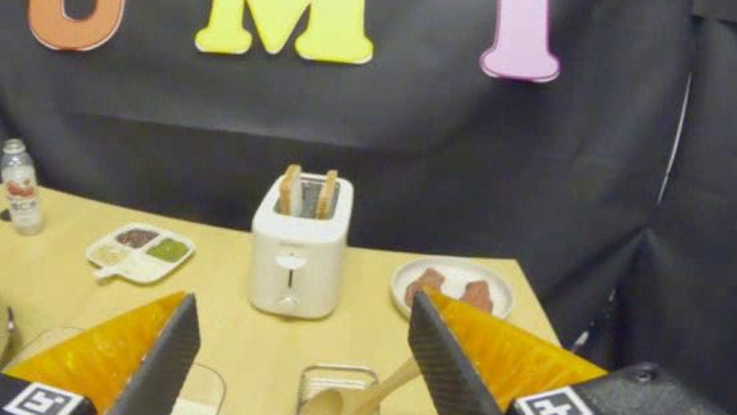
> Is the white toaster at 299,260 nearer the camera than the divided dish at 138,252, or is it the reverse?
white toaster
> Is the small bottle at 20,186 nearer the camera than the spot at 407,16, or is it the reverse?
small bottle at 20,186
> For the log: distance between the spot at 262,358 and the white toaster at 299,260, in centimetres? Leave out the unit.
15.5
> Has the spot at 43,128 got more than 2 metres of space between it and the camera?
No.
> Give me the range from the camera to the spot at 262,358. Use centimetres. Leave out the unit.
51.3
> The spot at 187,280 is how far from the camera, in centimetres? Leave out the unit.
63.7
